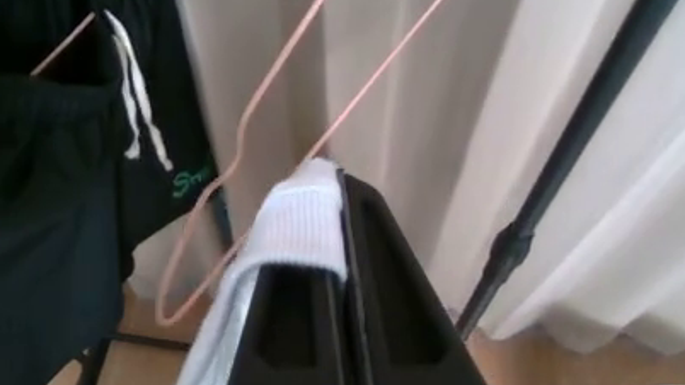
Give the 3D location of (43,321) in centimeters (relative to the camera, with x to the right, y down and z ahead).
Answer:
(-33.5, 14.5, 59.2)

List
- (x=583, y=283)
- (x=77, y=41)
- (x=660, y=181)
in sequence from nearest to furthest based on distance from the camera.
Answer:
(x=77, y=41), (x=660, y=181), (x=583, y=283)

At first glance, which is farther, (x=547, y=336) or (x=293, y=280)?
(x=547, y=336)

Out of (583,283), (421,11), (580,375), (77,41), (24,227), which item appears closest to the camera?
(24,227)

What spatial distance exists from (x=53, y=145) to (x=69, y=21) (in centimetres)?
14.3

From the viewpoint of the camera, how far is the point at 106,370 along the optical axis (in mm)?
1286

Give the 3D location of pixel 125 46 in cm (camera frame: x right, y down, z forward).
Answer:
(-20.2, -13.6, 51.1)

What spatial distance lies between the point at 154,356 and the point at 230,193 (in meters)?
0.653

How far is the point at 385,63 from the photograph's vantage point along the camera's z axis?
709 mm

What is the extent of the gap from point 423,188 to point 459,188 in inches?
3.13

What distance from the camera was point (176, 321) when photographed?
135.0 centimetres

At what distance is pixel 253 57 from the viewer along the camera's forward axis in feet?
2.277

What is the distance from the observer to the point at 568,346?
1334 millimetres

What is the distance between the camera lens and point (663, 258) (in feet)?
3.159

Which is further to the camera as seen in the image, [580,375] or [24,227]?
[580,375]

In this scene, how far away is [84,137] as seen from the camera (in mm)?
455

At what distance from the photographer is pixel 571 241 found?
935 millimetres

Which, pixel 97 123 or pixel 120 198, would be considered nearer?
pixel 97 123

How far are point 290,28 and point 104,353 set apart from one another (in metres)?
0.996

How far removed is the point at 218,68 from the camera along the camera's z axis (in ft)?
2.210

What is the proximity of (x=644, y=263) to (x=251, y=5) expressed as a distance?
31.27 inches

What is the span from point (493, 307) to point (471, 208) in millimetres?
429

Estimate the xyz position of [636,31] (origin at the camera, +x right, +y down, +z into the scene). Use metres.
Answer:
(0.170, -0.093, 0.344)
